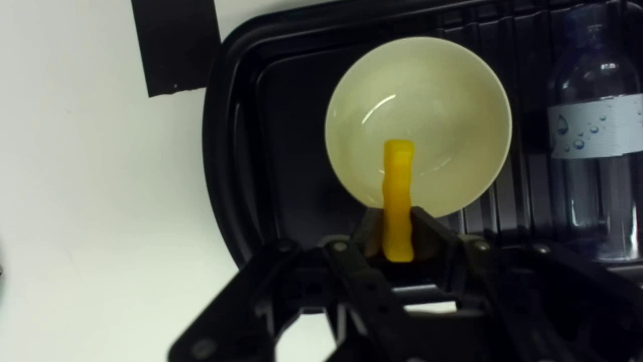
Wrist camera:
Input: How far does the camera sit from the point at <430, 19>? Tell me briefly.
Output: About 18.4 cm.
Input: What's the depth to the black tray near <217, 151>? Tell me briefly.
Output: Roughly 18.8 cm from the viewpoint.
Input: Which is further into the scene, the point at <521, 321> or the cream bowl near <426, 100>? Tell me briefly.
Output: I'd go with the cream bowl near <426, 100>.
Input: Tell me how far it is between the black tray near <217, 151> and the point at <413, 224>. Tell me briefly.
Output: Approximately 10.3 cm.
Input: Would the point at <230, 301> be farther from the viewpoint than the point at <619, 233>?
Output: No.
